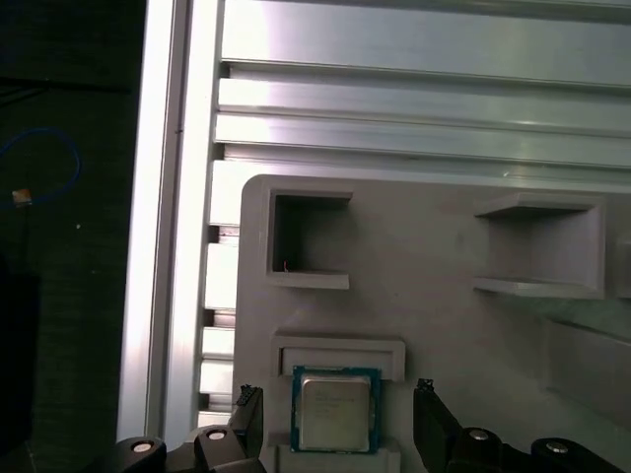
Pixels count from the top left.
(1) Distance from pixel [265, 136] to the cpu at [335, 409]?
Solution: 5.1 inches
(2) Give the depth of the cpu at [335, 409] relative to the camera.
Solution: 6.5 inches
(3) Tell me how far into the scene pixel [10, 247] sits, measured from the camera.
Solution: 40.3 inches
